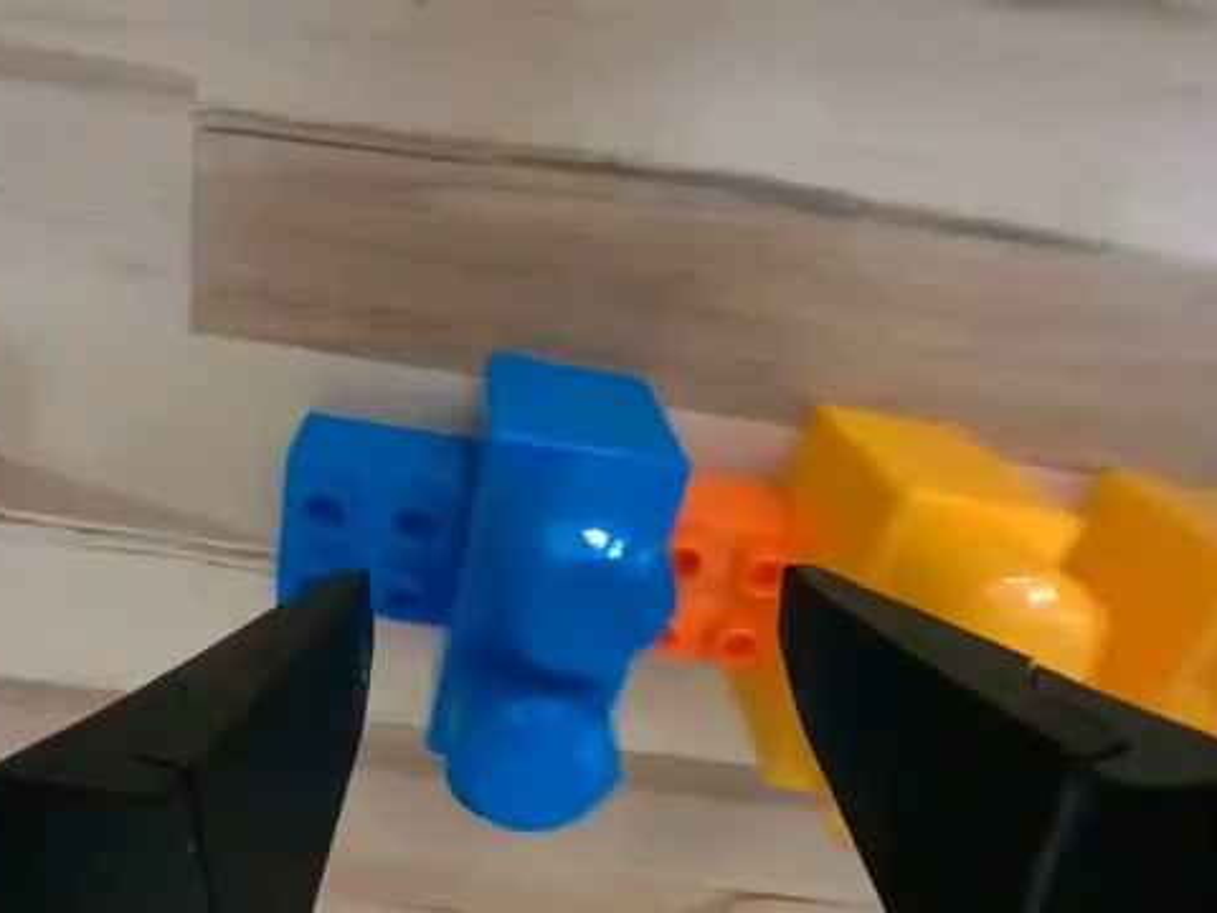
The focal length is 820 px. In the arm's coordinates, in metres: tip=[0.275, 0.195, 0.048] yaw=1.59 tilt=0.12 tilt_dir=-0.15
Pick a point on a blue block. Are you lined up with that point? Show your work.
Blue block: pixel (561, 607)
Spot straight below the gripper: (583, 559)
Gap right in the image ≈ -0.003 m
Gap up in the image ≈ -0.007 m
Image right, in the arm's axes = (cos(yaw), sin(yaw)) = (cos(1.59), sin(1.59)) = (-0.019, 1.000)
Image up, in the arm's axes = (-sin(yaw), cos(yaw)) = (-1.000, -0.019)
Move = gap right × image right + gap up × image up = -0.003 × (-0.019, 1.000) + (-0.007) × (-1.000, -0.019) = (0.007, -0.003) m
New position = tip + move = (0.275, 0.195) + (0.007, -0.003) = (0.282, 0.192) m
Length of the move = √(0.007² + (-0.003)²) = 0.008 m
Lined up (within 0.02 m)? 0.008 < 0.02, so yes
